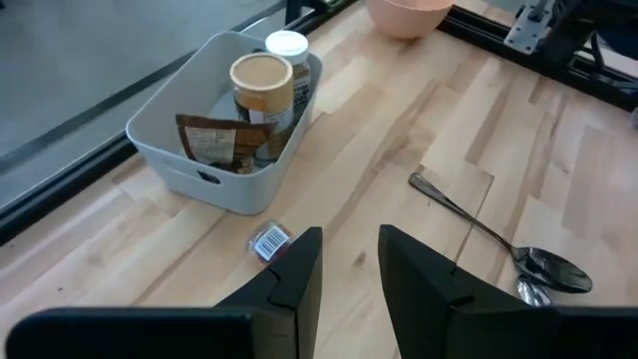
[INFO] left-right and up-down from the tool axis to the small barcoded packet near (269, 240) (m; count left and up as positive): 0.06, -0.09
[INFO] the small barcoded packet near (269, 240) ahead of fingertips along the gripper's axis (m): 0.15
